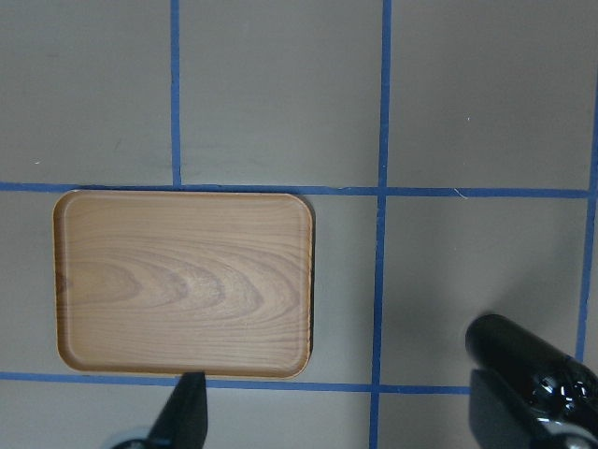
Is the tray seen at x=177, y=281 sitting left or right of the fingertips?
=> Left
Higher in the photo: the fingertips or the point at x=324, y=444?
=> The fingertips
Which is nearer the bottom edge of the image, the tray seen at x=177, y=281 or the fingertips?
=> The fingertips
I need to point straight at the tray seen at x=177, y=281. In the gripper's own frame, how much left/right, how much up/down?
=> Left by 16.6 centimeters and down by 5.1 centimeters
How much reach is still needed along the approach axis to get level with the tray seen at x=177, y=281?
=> 36.4 centimeters
